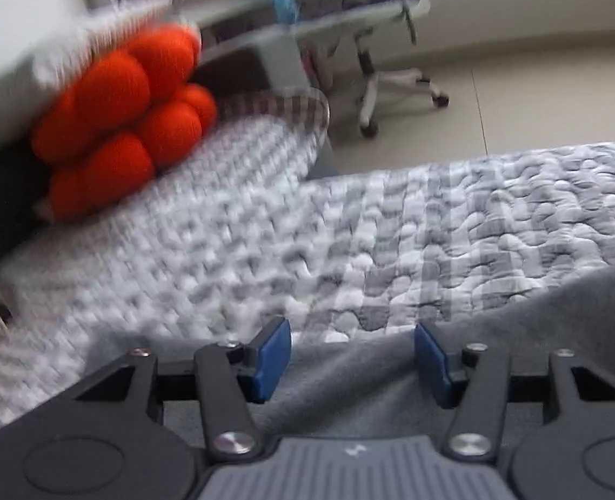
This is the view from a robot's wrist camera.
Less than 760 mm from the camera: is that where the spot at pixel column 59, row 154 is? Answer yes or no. Yes.
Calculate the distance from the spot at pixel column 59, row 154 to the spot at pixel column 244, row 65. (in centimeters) It comes to 38.7 cm.
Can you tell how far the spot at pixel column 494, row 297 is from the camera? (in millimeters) 188 mm.
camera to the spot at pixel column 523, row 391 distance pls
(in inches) It's roughly 3.1 in from the lens.
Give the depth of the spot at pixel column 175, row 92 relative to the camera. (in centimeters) Close to 66.4 cm.
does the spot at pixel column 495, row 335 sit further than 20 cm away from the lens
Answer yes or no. No.
